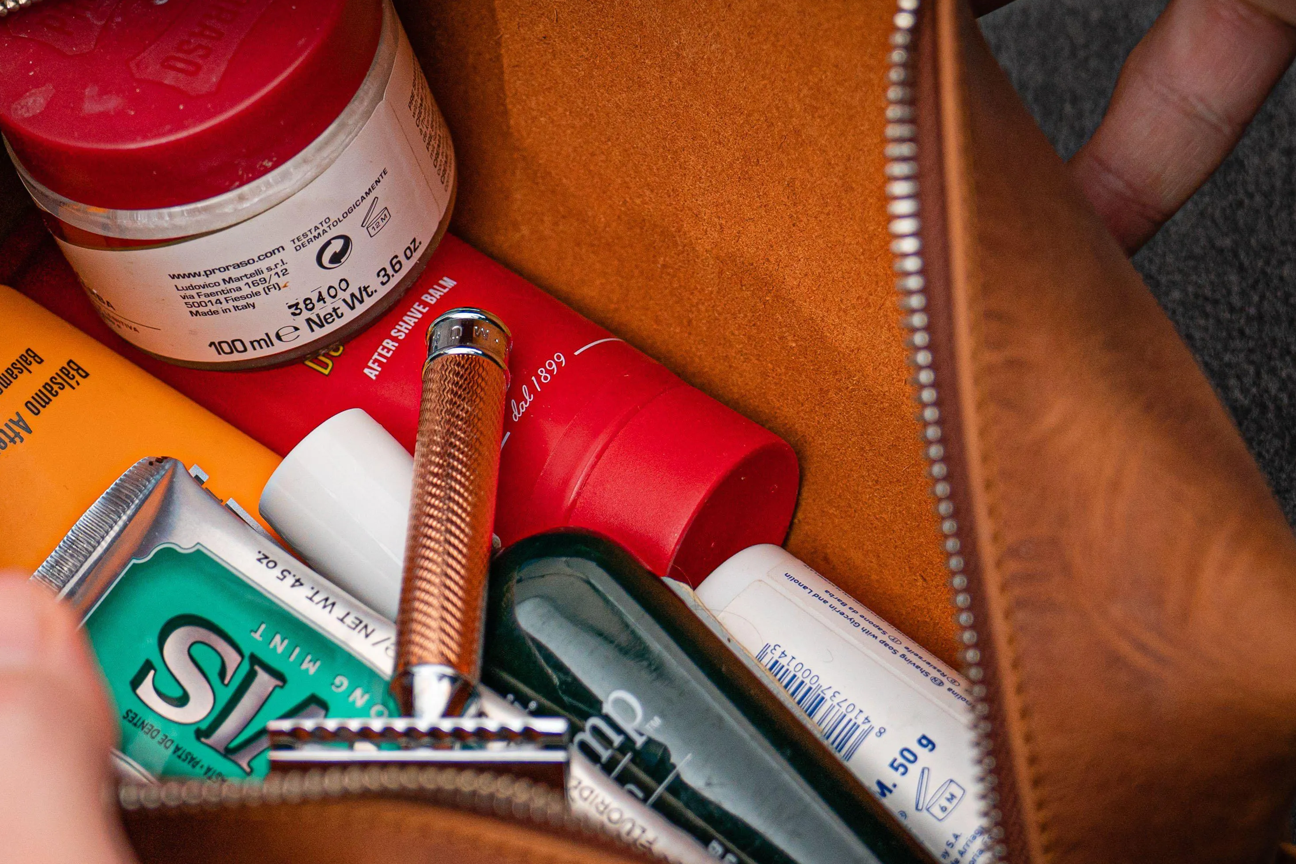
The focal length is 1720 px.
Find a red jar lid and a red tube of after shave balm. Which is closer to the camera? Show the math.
Red jar lid: at (182, 75), depth ≈ 25.3 cm
Red tube of after shave balm: at (555, 418), depth ≈ 28.8 cm
Compare the depths: 25.3 < 28.8
Closer: red jar lid
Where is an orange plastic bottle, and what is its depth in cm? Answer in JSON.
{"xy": [57, 436], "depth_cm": 27.7}
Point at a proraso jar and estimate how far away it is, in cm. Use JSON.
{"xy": [226, 152], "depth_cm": 25.1}
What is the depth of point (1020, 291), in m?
0.209
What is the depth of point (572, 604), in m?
0.251
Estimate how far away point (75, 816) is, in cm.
17.9
